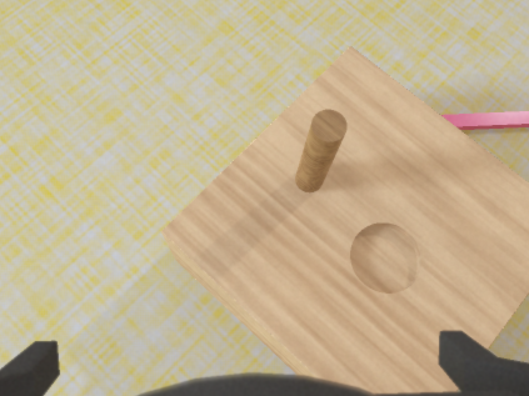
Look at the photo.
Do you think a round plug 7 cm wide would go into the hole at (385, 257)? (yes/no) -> no
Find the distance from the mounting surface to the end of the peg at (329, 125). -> 6 cm
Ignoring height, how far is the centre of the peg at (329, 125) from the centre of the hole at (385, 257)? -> 5 cm
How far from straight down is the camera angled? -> 19 degrees
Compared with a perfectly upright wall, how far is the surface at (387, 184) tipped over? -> 90 degrees
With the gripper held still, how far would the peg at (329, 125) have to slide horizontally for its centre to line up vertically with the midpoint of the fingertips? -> 9 cm
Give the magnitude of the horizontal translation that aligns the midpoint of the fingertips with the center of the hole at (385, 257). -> 8 cm
